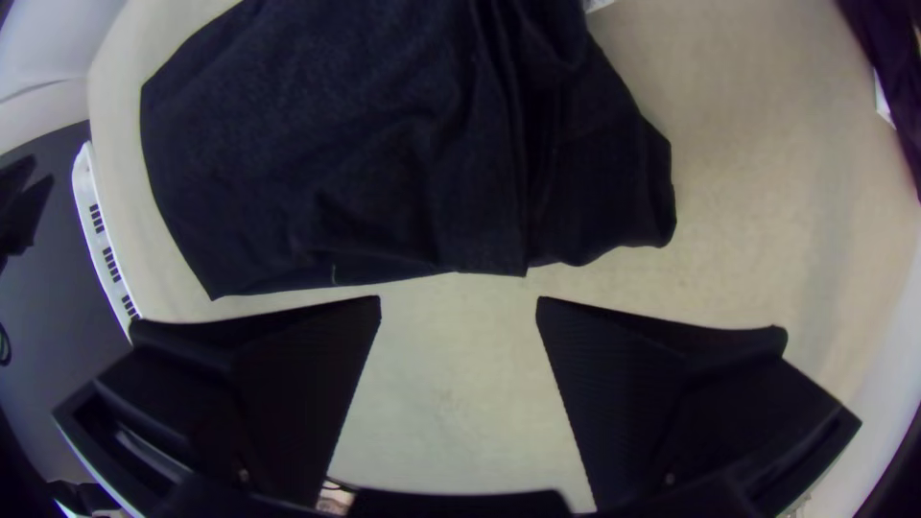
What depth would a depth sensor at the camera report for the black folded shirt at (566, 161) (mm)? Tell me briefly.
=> From the lens, the black folded shirt at (566, 161) is about 131 mm away.
